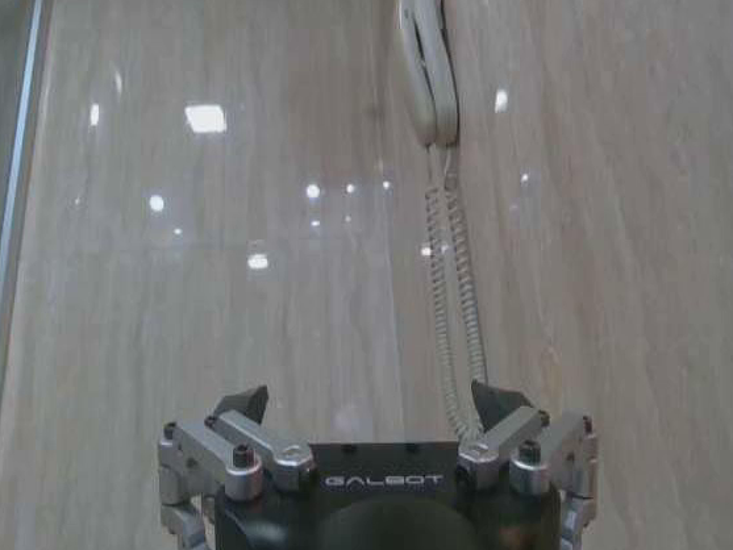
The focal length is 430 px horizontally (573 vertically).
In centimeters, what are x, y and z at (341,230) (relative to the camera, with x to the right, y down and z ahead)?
(-7.1, -9.1, 118.5)

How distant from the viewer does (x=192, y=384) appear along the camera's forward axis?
102.3cm

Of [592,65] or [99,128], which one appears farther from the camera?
[99,128]

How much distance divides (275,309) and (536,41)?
2.870ft

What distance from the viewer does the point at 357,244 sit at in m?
1.178

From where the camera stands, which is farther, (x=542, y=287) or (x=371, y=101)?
(x=371, y=101)

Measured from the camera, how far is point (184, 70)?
122.2 cm

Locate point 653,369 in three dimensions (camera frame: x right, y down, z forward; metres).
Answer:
(0.144, 0.035, 0.214)

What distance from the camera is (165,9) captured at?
49.54 inches

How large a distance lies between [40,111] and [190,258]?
0.550m

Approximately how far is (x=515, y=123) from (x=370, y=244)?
81.9 centimetres

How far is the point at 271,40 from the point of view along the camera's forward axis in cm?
127.7

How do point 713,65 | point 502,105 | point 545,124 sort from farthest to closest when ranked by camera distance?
point 502,105 → point 545,124 → point 713,65

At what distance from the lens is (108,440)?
3.171 ft

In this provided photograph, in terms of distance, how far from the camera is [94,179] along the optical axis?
3.703 ft

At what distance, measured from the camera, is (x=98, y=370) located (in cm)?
100.9

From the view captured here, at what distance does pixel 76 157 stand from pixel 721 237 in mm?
1370

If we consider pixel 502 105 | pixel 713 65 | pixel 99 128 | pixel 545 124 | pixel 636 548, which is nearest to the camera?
pixel 713 65

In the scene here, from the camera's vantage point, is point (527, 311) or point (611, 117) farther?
point (527, 311)

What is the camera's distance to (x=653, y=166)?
0.216 meters

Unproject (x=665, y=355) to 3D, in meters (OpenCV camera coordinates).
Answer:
(0.144, 0.029, 0.206)

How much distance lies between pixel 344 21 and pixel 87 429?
1105mm

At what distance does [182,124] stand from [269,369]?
59.1 centimetres
